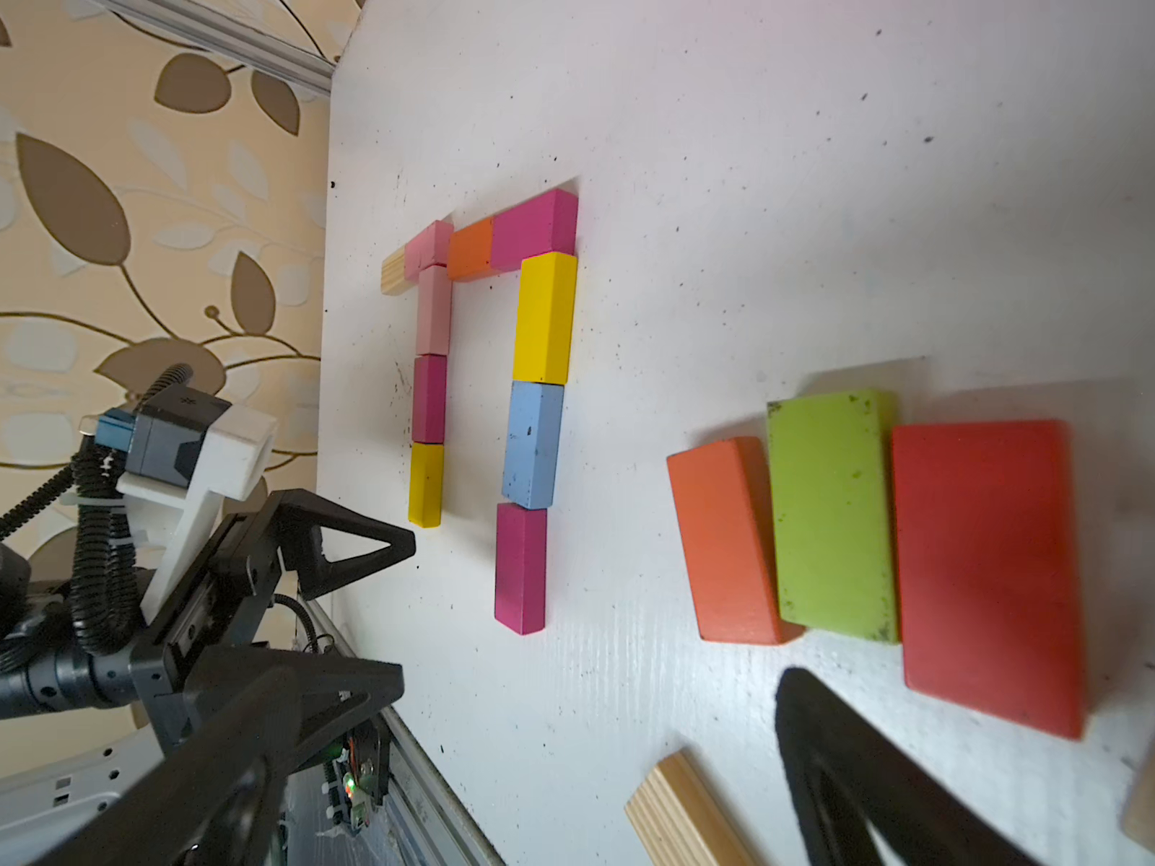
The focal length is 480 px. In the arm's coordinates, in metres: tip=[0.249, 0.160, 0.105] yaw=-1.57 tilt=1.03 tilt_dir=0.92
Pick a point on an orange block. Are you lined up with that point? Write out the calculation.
Orange block: at (723, 540)
Spot straight below the gripper: (764, 620)
Error right in the picture ≈ -0.012 m
Error up in the picture ≈ 0.022 m
Picture right, in the arm's axes = (cos(yaw), sin(yaw)) = (cos(-1.57), sin(-1.57)) = (0.001, -1.000)
Picture up, in the arm's axes = (-sin(yaw), cos(yaw)) = (1.000, 0.001)
Move = error right × picture right + error up × picture up = -0.012 × (0.001, -1.000) + 0.022 × (1.000, 0.001) = (0.022, 0.012) m
Target = tip + move = (0.249, 0.160) + (0.022, 0.012) = (0.271, 0.172) m
Distance to move = √(0.022² + 0.012²) = 0.025 m
Lined up (within 0.02 m)? 0.025 ≥ 0.02, so no
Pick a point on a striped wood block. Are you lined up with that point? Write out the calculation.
Striped wood block: at (681, 818)
Spot straight below the gripper: (764, 620)
Error right in the picture ≈ -0.034 m
Error up in the picture ≈ -0.071 m
Picture right, in the arm's axes = (cos(yaw), sin(yaw)) = (cos(-1.57), sin(-1.57)) = (0.001, -1.000)
Picture up, in the arm's axes = (-sin(yaw), cos(yaw)) = (1.000, 0.001)
Move = error right × picture right + error up × picture up = -0.034 × (0.001, -1.000) + (-0.071) × (1.000, 0.001) = (-0.071, 0.034) m
Target = tip + move = (0.249, 0.160) + (-0.071, 0.034) = (0.178, 0.194) m
Distance to move = √((-0.071)² + 0.034²) = 0.079 m
Lined up (within 0.02 m)? 0.079 ≥ 0.02, so no
